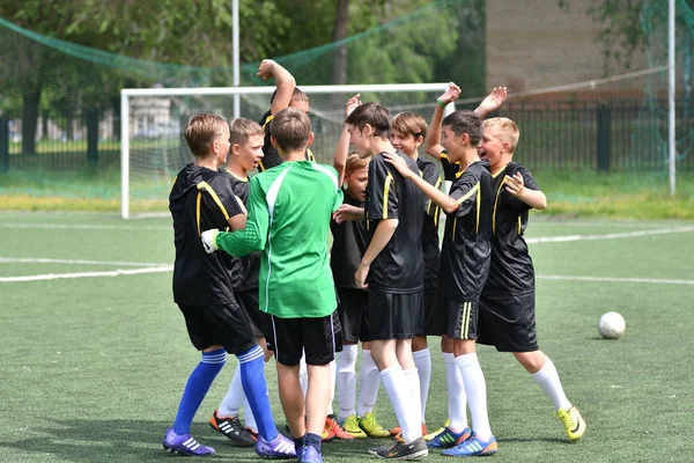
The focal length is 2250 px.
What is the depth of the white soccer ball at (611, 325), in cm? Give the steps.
Opposite edges: (597, 325), (626, 325)
True size ≈ 21.7 cm
Size in the image = 626 - 597 = 29 px
Depth = focal length · true size / size in the image = 2250 · 21.7 / 29 = 1683.6 cm
